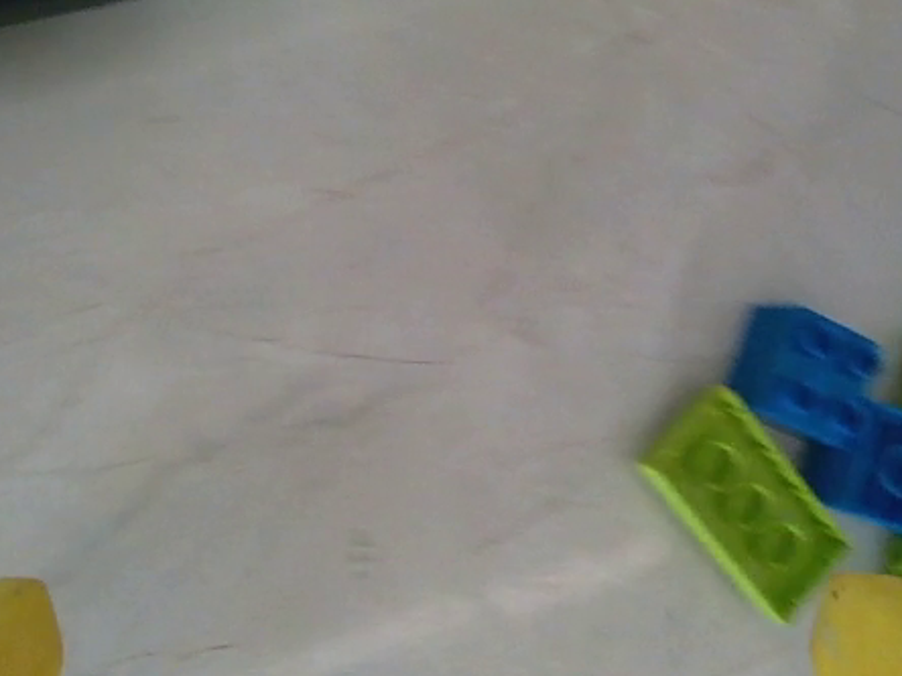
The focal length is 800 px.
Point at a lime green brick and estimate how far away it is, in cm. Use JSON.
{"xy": [744, 502], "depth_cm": 22.0}
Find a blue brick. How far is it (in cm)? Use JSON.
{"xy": [805, 372], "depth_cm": 21.4}
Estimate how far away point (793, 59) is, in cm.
23.6
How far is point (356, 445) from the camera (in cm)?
20.2
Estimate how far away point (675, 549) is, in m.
0.23
